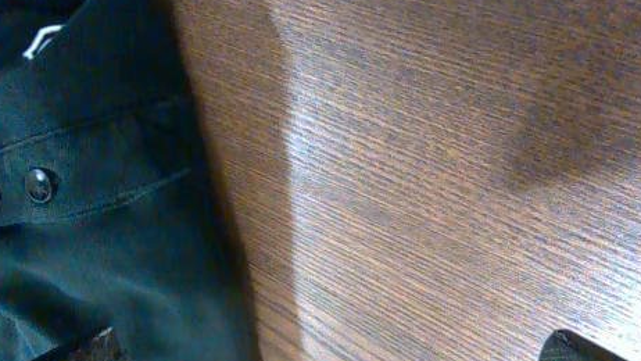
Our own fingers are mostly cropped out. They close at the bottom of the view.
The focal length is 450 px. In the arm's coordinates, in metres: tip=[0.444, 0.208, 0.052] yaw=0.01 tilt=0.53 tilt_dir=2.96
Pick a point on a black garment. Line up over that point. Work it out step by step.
Black garment: pixel (106, 256)
Going straight down, the gripper lands at: (426, 242)
Error right in the image ≈ -0.108 m
Error up in the image ≈ -0.015 m
Image right, in the arm's axes = (cos(yaw), sin(yaw)) = (cos(0.01), sin(0.01)) = (1.000, 0.010)
Image up, in the arm's axes = (-sin(yaw), cos(yaw)) = (-0.010, 1.000)
Move = error right * image right + error up * image up = -0.108 * (1.000, 0.010) + (-0.015) * (-0.010, 1.000) = (-0.108, -0.016) m
New position = tip + move = (0.444, 0.208) + (-0.108, -0.016) = (0.336, 0.192) m
Distance to move = sqrt((-0.108)^2 + (-0.016)^2) = 0.109 m
Lined up before the move (within 0.02 m)? 0.109 >= 0.02, so no
